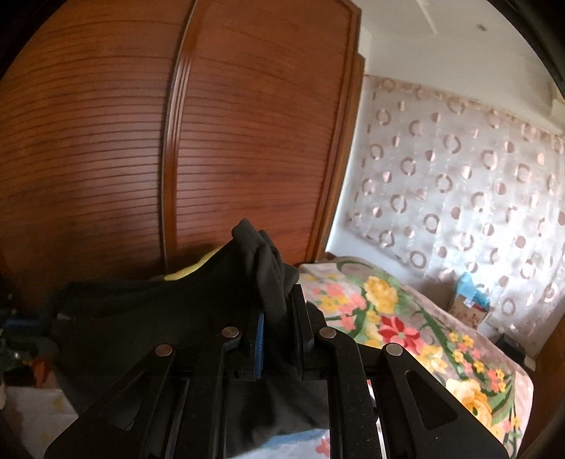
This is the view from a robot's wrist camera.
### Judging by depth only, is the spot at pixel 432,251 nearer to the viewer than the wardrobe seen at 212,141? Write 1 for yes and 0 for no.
0

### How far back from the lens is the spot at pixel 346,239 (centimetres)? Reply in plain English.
Along the camera's viewing axis, the spot at pixel 346,239 is 203.6 cm out.

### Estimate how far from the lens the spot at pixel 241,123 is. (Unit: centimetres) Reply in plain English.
Looking through the camera, the spot at pixel 241,123 is about 61.3 cm away.

